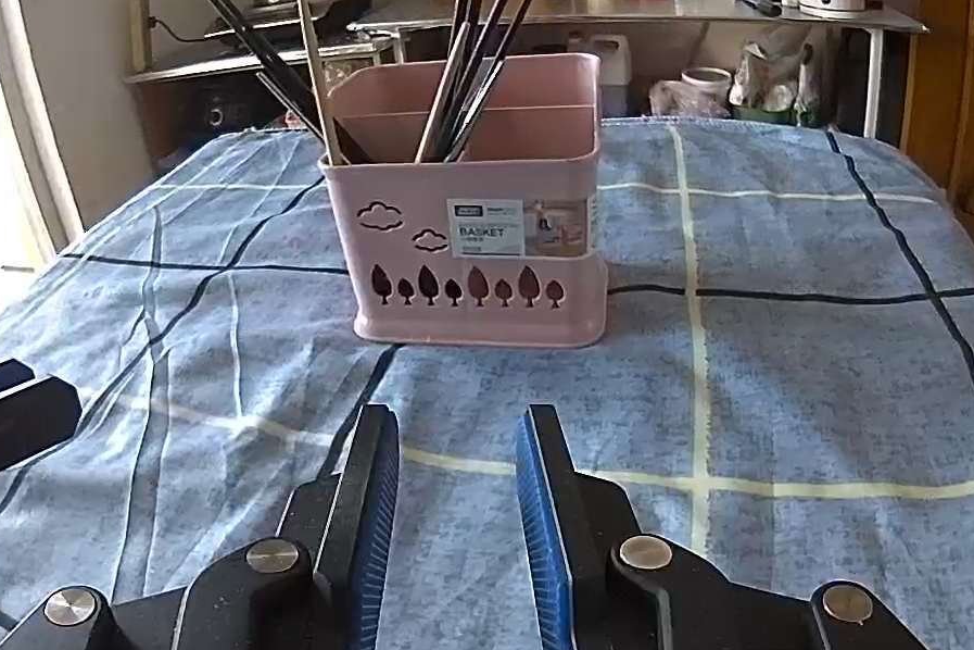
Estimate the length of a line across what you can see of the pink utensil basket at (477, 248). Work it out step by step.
Physical size ≈ 13.9 cm
Opposite edges: (334, 209), (594, 199)
Size in the image = √((594 − 334)² + (209 − 199)²) = 260 px
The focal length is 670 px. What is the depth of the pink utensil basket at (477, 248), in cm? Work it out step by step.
Depth = focal length × physical size / size in the image = 670 × 13.9 / 260 = 35.8 cm
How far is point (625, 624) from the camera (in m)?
0.07
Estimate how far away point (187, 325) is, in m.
0.42
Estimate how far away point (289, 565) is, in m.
0.08
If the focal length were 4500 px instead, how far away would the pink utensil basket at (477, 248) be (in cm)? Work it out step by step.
Depth = focal length × physical size / size in the image = 4500 × 13.9 / 260 = 240.6 cm
